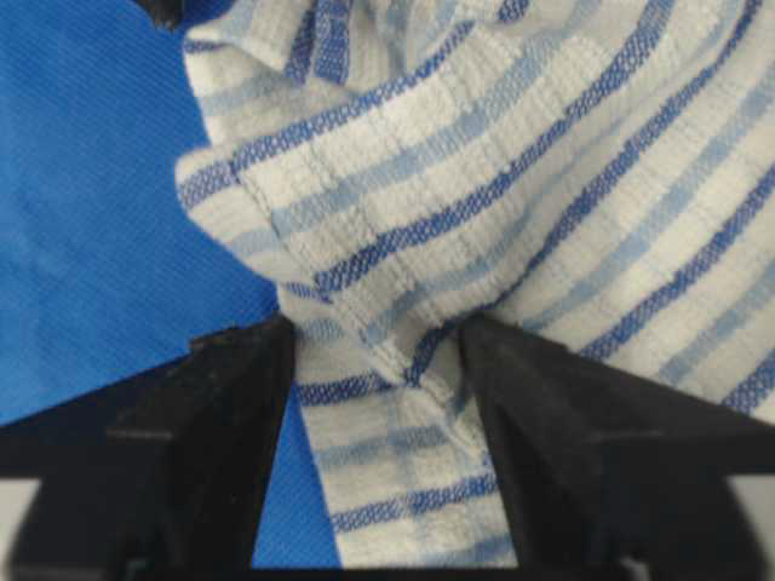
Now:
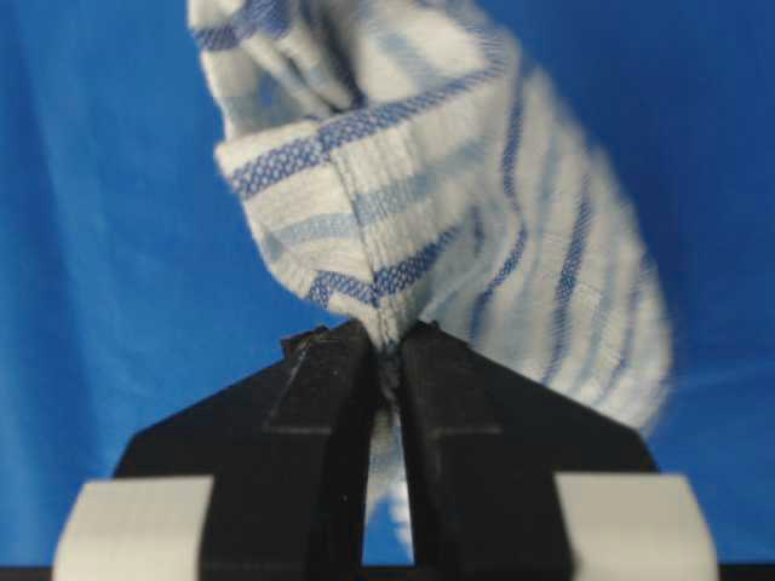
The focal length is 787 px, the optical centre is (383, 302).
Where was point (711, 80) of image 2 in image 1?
out of view
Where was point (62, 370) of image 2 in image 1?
out of view
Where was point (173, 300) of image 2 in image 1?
[110, 127]
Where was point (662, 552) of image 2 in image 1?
out of view
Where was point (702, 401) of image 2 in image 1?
out of view
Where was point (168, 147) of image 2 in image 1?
out of view
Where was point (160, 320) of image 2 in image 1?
[87, 159]
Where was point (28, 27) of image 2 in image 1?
out of view
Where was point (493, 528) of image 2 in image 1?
on the gripper
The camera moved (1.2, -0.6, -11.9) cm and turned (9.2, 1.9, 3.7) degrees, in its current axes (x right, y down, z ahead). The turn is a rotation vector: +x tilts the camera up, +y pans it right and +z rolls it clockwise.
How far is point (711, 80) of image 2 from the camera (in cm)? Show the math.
In image 1: out of view, so can't triangulate
Depth ≈ 29.4 cm
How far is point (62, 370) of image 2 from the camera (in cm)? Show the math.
In image 1: out of view, so can't triangulate
Depth ≈ 28.8 cm
